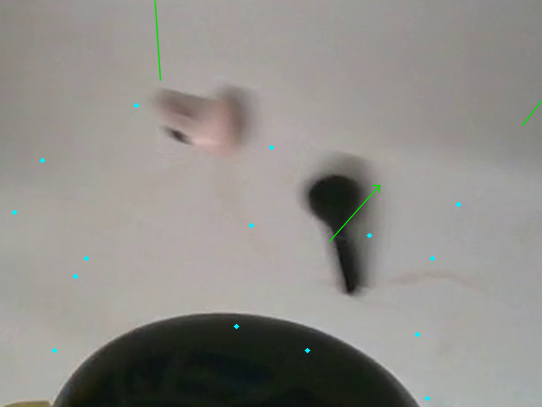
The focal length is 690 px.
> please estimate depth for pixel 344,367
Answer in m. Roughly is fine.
0.08
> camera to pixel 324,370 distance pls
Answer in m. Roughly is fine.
0.08
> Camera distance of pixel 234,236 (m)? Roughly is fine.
0.21
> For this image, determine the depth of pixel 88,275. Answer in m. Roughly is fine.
0.23
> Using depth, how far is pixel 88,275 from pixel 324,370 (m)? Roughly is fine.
0.17
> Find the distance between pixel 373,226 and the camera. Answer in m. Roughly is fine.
0.19
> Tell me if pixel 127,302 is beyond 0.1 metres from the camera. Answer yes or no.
yes
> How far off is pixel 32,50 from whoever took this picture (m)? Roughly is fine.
0.24
